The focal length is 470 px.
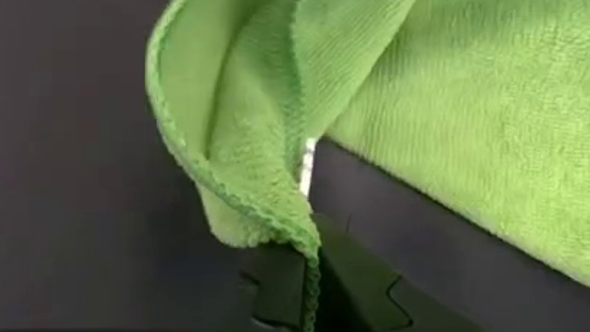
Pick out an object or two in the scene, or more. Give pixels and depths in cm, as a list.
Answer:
- table (15, 105): 17.2 cm

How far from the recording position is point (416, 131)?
169 millimetres

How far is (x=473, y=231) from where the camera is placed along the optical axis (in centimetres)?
17.2

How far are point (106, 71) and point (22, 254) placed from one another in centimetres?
7.6

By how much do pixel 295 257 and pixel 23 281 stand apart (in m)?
0.138

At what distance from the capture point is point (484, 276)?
6.76 inches

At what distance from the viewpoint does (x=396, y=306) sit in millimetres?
65

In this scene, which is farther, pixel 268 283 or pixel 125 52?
pixel 125 52

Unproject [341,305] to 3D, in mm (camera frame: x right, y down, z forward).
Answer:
(7, 21, 71)

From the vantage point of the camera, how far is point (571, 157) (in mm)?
167

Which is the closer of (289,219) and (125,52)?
(289,219)

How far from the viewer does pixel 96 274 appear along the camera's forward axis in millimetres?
170

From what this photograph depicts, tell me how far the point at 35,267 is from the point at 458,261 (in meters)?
0.155

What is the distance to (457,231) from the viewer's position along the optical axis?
172 millimetres

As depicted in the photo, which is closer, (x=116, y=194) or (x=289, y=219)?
(x=289, y=219)

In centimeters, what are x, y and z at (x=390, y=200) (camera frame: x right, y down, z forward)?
(3.4, 1.2, 17.1)

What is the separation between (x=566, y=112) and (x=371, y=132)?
2.61 inches

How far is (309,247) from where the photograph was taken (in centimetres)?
8.6
